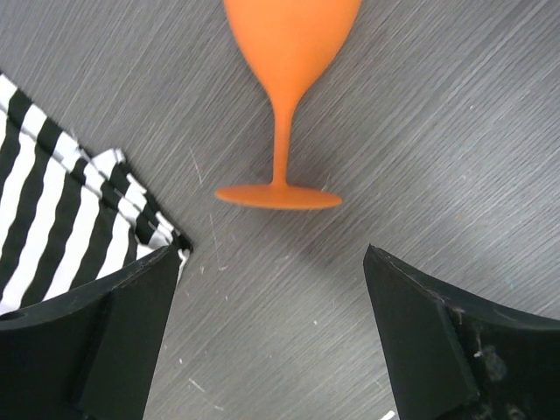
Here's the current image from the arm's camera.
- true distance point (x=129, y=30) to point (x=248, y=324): 24.2 cm
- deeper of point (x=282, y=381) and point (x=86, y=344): point (x=282, y=381)
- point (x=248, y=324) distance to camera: 26.9 cm
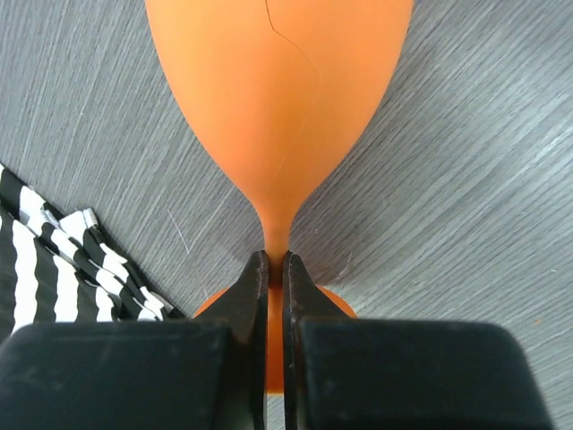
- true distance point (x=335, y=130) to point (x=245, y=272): 5.5 cm
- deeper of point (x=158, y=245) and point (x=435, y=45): point (x=158, y=245)
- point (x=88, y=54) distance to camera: 18.7 cm
